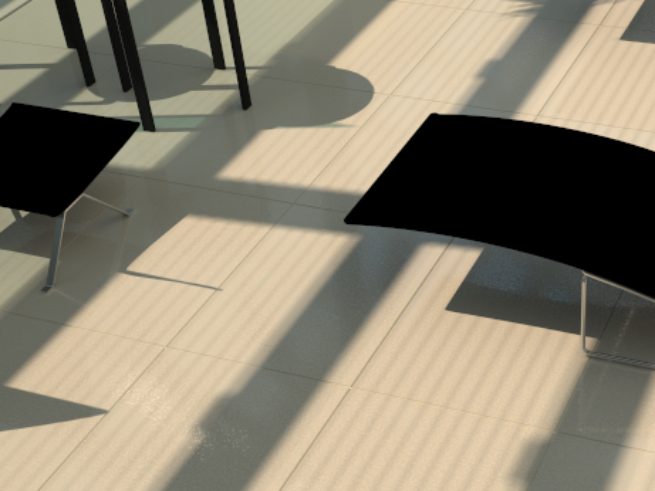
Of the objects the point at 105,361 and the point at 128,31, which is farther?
the point at 128,31

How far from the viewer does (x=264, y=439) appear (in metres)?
4.55

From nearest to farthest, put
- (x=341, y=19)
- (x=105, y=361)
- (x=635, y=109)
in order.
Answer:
(x=105, y=361) < (x=635, y=109) < (x=341, y=19)

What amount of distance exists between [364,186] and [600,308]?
4.79ft

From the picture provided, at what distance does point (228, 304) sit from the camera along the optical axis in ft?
17.4

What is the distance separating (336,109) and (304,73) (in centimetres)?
49

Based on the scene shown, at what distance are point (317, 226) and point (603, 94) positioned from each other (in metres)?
1.82

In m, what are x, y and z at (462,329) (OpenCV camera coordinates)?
(0.54, 0.34, 4.97)

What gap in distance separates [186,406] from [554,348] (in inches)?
56.6

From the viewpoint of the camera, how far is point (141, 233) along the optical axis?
5835 millimetres

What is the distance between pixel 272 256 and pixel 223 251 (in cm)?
23

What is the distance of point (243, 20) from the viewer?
304 inches

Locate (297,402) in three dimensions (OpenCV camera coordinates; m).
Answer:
(-0.11, 0.60, 4.71)

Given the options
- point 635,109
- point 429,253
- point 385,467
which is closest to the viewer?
point 385,467

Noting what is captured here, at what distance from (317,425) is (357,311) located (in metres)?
0.71

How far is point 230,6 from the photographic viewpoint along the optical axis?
6.47m

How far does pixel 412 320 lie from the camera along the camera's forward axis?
16.6ft

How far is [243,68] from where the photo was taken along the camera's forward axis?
6.66 m

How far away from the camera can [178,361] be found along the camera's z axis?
5.00 meters

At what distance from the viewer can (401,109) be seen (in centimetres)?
659

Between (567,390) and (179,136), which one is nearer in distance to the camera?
(567,390)

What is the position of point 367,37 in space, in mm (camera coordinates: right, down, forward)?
(241, -1180, 7363)

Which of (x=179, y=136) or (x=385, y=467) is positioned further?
(x=179, y=136)
